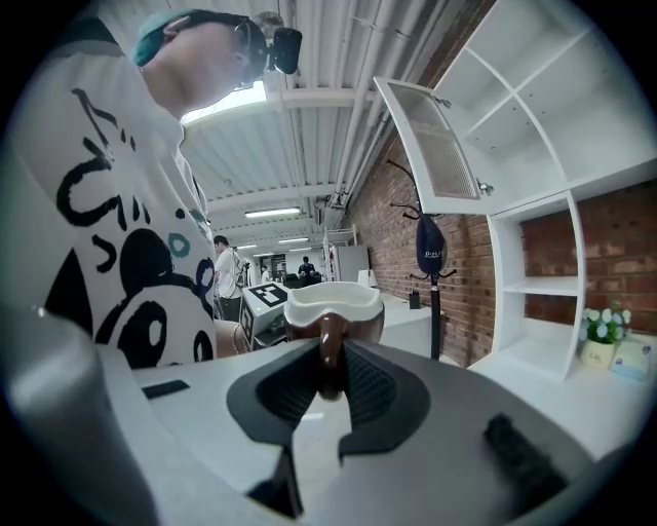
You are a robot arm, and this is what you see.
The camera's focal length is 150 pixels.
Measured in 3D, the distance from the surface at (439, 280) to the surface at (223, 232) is 5.1 meters.
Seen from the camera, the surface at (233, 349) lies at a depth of 0.2 meters.
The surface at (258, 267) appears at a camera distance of 4.4 meters.
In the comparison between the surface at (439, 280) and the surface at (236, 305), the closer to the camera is the surface at (439, 280).
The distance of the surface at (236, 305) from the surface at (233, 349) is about 1.9 meters.
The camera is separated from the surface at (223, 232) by 4.0 meters.
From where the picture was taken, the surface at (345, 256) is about 2.6 meters away.
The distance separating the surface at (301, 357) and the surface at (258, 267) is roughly 4.8 meters.
